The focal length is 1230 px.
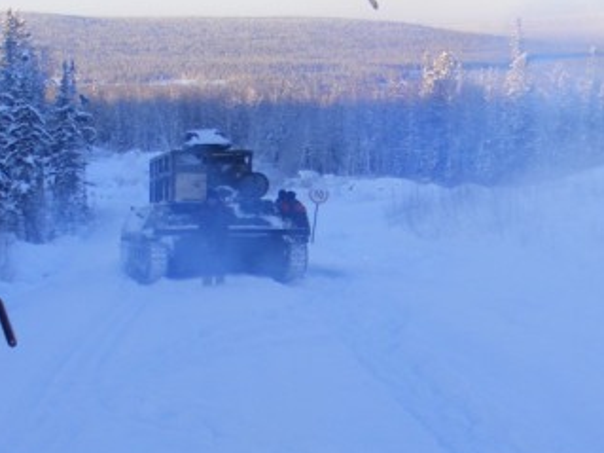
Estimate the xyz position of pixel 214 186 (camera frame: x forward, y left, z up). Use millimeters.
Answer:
(22312, 1574, 712)

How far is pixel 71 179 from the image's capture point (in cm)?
3099

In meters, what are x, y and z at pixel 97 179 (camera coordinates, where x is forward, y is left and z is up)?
(31.84, 5.27, 1.21)

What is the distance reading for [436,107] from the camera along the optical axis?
37.4m

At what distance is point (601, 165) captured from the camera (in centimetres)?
3139

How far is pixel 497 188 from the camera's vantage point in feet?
96.7

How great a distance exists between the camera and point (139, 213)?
20.6 m

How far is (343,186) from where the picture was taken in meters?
32.0

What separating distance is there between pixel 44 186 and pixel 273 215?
10723 millimetres

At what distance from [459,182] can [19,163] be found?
10.7 metres

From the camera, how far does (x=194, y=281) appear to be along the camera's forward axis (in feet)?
62.5

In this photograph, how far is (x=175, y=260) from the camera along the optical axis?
1931 centimetres

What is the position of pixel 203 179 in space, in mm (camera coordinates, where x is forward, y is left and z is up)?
(22692, 1809, 863)

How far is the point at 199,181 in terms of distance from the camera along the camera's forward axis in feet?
74.5
